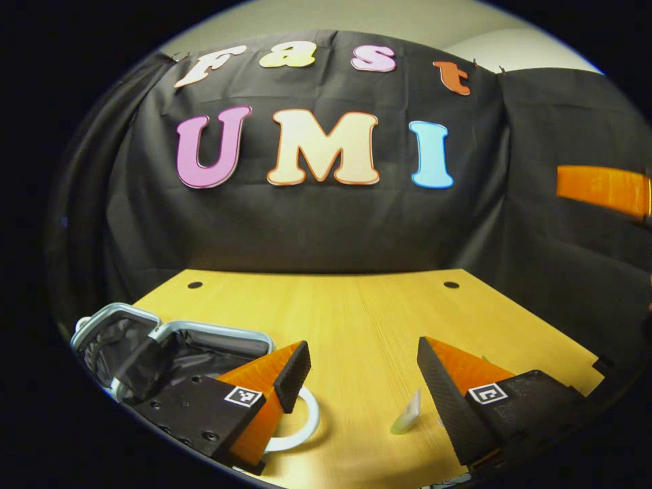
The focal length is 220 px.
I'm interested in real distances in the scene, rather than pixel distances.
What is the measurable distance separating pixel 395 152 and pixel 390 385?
68.2 centimetres

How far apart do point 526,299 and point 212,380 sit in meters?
0.950

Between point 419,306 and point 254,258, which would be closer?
point 419,306

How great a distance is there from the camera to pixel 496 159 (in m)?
0.566

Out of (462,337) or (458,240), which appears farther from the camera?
(458,240)

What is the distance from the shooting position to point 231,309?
1.585 ft

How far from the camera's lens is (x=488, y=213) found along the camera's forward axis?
0.633 m

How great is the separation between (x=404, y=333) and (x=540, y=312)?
725 millimetres

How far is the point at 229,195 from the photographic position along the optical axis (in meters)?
0.629

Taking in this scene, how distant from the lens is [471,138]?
557 mm

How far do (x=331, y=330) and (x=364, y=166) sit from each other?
0.519 m

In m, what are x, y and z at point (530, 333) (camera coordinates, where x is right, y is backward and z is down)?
(0.432, -0.274, 0.226)

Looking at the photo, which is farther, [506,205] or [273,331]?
[506,205]

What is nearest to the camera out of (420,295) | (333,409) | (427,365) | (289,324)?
(427,365)

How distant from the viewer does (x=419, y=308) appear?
461 millimetres

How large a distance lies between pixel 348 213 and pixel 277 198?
22.4cm

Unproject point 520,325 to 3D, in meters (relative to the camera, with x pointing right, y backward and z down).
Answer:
(0.434, -0.313, 0.215)

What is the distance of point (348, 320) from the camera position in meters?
0.439

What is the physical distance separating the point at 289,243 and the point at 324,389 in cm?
50.6

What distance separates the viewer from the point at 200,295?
539 mm

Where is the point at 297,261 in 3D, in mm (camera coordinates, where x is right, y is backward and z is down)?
(-94, -709, 64)

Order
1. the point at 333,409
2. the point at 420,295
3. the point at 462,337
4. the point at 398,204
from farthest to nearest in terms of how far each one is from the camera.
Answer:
the point at 398,204 > the point at 420,295 > the point at 462,337 > the point at 333,409

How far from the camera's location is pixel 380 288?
1.906 ft
